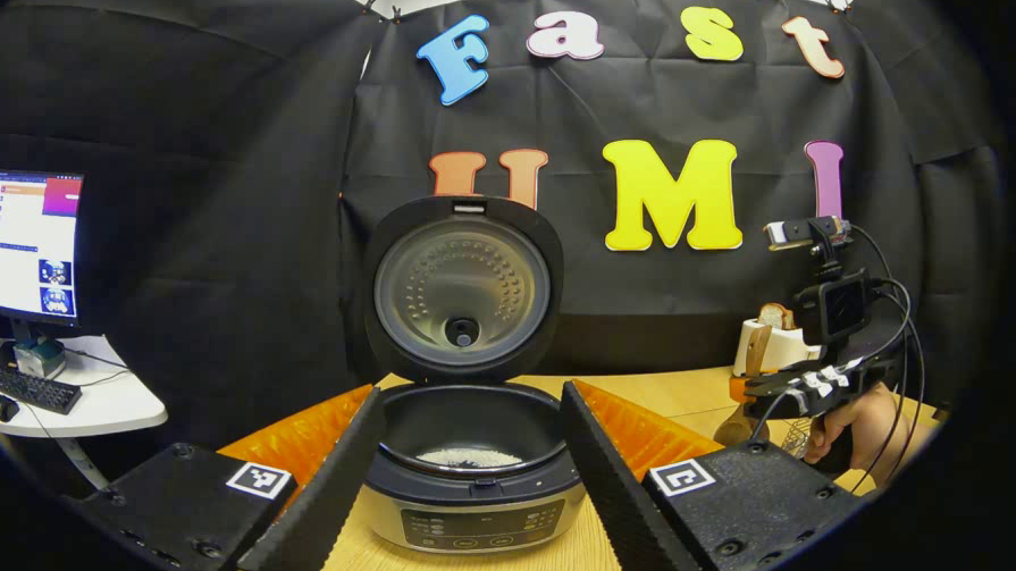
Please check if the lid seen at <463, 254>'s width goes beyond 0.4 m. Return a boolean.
False
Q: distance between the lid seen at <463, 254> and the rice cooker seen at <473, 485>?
0.265 m
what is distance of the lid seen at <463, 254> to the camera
0.397 m
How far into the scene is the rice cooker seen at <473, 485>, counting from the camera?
0.216 m
